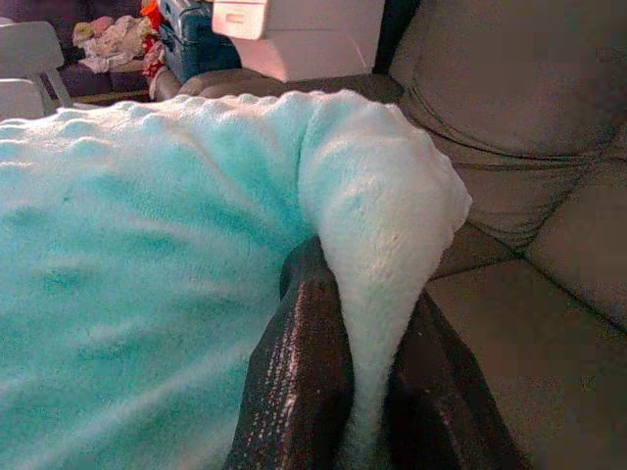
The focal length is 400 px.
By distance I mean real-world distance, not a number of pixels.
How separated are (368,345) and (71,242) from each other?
0.074 m

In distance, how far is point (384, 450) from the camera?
6.3 cm

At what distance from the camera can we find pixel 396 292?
0.205 ft

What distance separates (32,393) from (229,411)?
0.037 meters

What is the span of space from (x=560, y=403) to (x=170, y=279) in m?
0.643

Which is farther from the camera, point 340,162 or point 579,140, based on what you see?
point 579,140

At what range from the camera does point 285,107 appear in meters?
0.113

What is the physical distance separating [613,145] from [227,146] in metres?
0.922

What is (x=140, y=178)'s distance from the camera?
0.105 meters

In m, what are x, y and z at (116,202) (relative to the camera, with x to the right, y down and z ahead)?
(-0.048, -0.007, 0.100)

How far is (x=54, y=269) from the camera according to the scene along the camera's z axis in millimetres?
90

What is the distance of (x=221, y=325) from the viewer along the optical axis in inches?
3.70

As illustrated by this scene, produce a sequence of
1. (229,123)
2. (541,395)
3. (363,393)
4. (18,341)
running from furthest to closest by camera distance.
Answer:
(541,395) > (229,123) > (18,341) > (363,393)

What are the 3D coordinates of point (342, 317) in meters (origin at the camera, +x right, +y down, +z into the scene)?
(0.005, 0.014, 0.065)

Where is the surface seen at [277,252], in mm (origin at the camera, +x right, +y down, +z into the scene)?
(-9, 6, 107)

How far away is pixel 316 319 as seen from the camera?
0.063 meters

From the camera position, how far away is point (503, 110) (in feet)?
2.844

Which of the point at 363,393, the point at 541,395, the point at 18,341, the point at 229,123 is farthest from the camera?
the point at 541,395

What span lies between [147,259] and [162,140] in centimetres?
3.7

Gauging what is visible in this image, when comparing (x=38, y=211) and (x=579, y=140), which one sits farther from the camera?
(x=579, y=140)

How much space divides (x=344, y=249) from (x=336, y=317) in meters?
0.012

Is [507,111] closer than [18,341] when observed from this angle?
No

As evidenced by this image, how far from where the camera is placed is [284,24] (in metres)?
1.067
